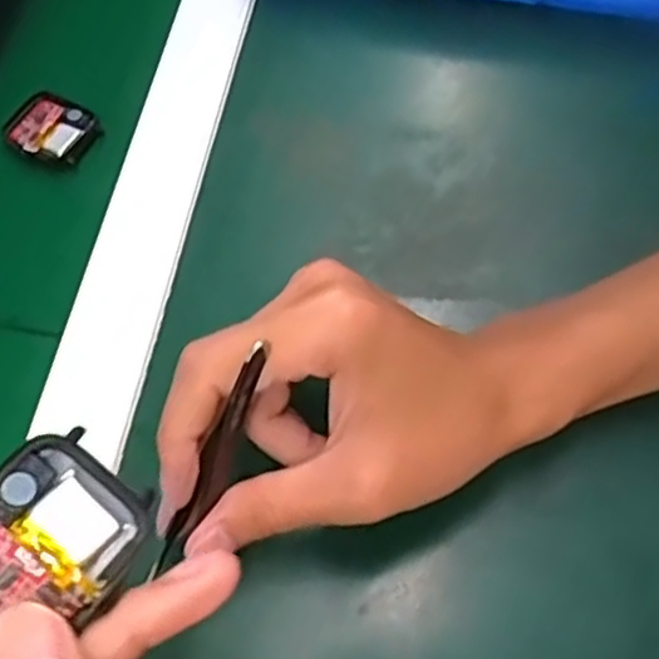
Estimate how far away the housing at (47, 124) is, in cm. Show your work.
Edge pixels: (17, 110), (86, 152)
Actual size ≈ 4.2 cm
Apparent size = √((86 - 17)² + (152 - 110)²) = 81 px
Focal length ≈ 830 px
Depth = focal length · actual size / apparent size = 830 · 4.2 / 81 = 43.0 cm
